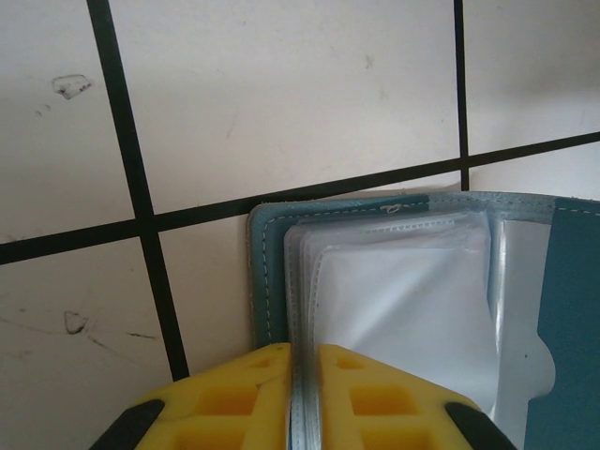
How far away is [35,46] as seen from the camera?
0.07 m

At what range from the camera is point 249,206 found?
0.09 m

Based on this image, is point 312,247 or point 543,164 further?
point 543,164

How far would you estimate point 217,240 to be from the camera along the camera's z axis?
0.09 m

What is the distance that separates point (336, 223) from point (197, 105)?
4.5 cm

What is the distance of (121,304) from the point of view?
0.08 meters

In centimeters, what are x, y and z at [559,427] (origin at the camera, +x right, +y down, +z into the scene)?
(7.5, 5.8, 10.6)

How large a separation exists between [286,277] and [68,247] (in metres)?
0.05

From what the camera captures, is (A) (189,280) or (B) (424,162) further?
(B) (424,162)

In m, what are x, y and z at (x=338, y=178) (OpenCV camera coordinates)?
(0.011, -0.013, 0.102)

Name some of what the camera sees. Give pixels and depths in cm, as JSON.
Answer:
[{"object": "card holder", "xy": [264, 272], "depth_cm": 9.3}]

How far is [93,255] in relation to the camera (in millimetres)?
78

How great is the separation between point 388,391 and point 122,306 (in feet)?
0.19

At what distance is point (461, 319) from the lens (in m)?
0.11

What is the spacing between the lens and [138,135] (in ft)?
0.26

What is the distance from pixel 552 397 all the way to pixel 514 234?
4.9 centimetres

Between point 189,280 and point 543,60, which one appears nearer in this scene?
point 189,280

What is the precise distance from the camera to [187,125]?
3.26 inches
